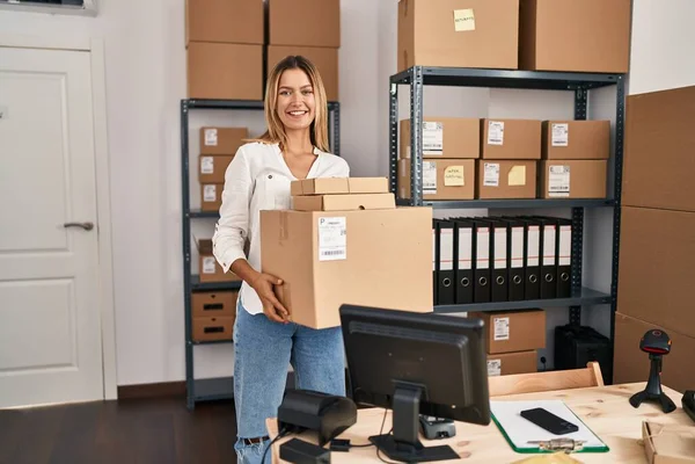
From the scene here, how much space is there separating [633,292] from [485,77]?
1.01 meters

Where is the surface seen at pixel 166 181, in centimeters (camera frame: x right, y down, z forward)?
(-105, -29, 381)

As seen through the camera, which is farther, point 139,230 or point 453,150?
point 139,230

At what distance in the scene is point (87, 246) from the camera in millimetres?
3766

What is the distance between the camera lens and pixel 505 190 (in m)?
2.71

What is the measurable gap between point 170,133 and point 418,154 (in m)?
1.81

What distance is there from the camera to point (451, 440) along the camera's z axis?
1.37 meters

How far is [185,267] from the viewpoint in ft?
11.9

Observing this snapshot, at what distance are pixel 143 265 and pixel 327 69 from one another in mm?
1550

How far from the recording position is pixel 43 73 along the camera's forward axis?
3.62 metres

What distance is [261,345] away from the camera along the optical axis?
6.15ft

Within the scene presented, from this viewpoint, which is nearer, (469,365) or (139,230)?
(469,365)

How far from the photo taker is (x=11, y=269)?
3664 millimetres

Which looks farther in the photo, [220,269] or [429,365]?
[220,269]

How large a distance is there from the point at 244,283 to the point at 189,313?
184cm

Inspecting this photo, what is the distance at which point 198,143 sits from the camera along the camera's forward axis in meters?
3.79

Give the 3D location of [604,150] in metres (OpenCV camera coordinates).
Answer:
(1.09, -0.35, 2.78)

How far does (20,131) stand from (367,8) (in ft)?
6.98

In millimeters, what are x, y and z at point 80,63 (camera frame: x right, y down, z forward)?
(-1483, -936, 3648)

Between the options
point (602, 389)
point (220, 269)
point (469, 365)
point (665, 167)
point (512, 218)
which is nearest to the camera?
point (469, 365)

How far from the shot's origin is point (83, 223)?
3.75 m

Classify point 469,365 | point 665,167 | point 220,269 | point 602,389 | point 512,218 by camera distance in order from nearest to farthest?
point 469,365
point 602,389
point 665,167
point 512,218
point 220,269

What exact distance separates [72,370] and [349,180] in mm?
2825
